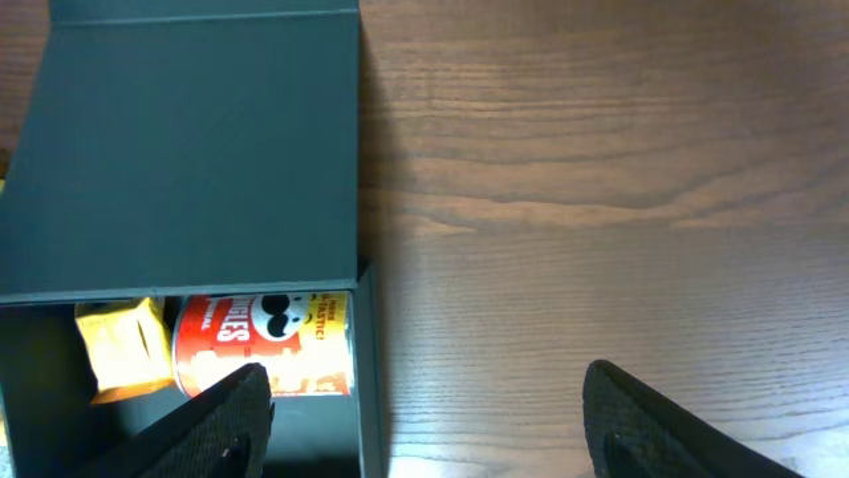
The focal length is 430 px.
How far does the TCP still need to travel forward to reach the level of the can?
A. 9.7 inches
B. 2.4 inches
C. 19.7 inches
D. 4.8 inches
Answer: D.
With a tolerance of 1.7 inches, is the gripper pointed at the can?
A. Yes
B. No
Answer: B.
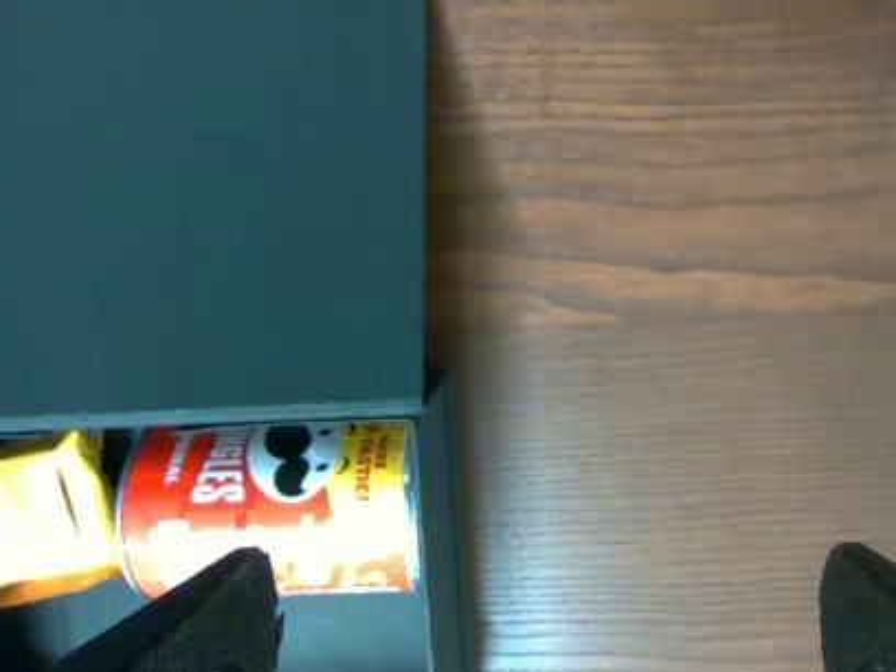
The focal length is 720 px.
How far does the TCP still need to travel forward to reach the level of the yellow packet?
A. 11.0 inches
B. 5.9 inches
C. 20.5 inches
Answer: B.
